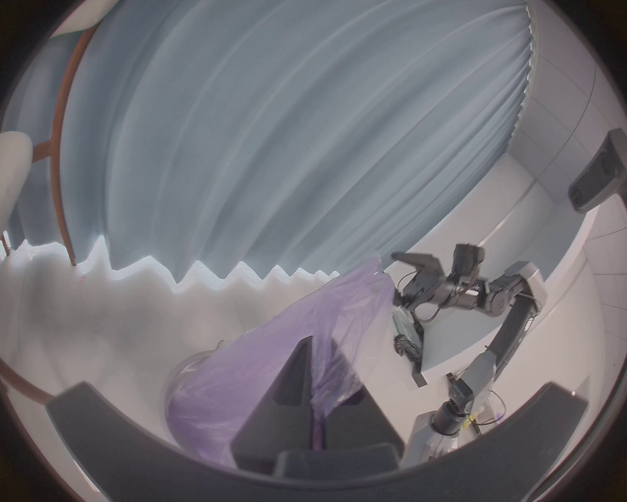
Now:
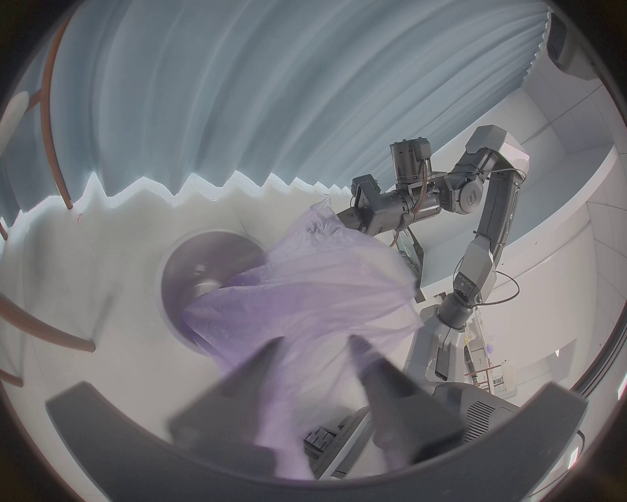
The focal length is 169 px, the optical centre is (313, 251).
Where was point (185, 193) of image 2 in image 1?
[188, 281]
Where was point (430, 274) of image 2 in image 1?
[433, 356]
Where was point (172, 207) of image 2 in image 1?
[174, 293]
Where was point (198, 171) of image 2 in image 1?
[203, 260]
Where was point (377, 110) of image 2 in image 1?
[378, 208]
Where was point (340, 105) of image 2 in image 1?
[343, 207]
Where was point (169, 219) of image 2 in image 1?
[170, 305]
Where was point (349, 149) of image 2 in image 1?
[350, 242]
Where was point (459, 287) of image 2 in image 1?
[453, 397]
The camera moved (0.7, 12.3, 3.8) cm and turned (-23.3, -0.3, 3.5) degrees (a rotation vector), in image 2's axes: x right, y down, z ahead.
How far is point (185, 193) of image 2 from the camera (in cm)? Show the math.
Match in image 1: (188, 281)
Lens distortion: too large to triangulate
Depth ~ 50.7 cm
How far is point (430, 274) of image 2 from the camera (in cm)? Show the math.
Match in image 1: (433, 356)
Lens distortion: too large to triangulate
Depth ~ 140.5 cm
